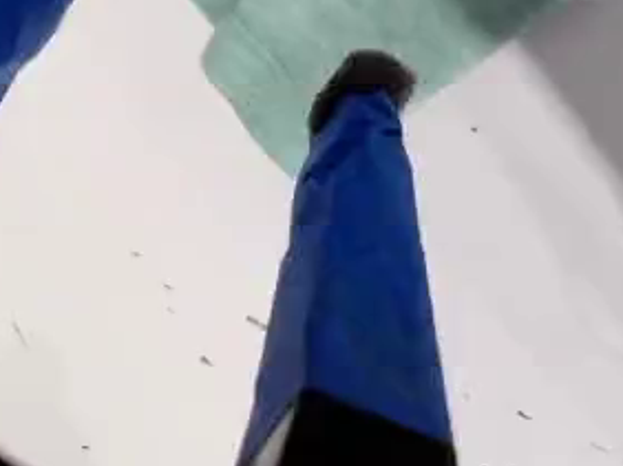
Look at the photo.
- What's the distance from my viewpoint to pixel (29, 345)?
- 38.7 cm
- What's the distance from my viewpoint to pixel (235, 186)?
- 29.6 cm
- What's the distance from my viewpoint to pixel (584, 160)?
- 24.1 cm
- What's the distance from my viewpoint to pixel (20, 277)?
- 36.8 cm
